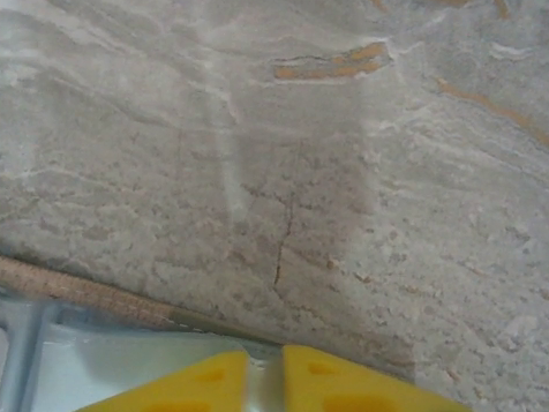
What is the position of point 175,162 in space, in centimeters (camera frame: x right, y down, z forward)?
(-2.1, -0.9, 9.6)

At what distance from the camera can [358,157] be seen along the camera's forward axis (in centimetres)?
9.6

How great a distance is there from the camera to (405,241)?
0.098 meters

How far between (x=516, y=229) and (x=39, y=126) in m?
0.105

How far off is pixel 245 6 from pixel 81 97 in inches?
1.57

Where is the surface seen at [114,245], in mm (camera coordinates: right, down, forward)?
(-35, 9, 98)

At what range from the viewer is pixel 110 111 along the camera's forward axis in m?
0.095

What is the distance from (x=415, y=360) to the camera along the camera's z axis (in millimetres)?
101

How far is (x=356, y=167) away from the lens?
96 millimetres

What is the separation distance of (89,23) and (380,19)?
0.200ft

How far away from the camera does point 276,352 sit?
0.327 ft

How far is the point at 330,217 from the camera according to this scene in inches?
3.84

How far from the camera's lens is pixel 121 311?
0.099 meters

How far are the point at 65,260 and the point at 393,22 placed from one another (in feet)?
0.286

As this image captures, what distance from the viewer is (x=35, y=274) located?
0.098m

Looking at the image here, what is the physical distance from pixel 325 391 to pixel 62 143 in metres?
0.073

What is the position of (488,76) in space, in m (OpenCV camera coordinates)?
(0.045, -0.027, 0.094)
